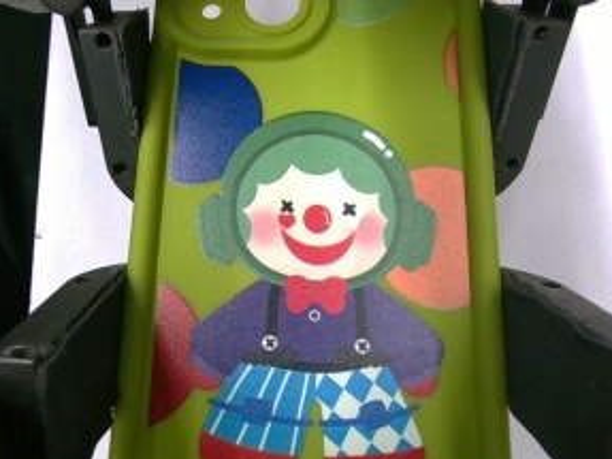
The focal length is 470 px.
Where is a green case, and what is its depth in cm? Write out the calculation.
Pixel: (314, 400)
Edges: (131, 256), (495, 256)
Span in the image = 495 - 131 = 364 px
True span ≈ 6.7 cm
Distance from the camera = focal length * true span / span in the image = 470 * 6.7 / 364 = 8.7 cm
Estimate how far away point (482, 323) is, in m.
0.08
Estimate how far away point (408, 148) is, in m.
0.09
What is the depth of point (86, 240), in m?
0.18
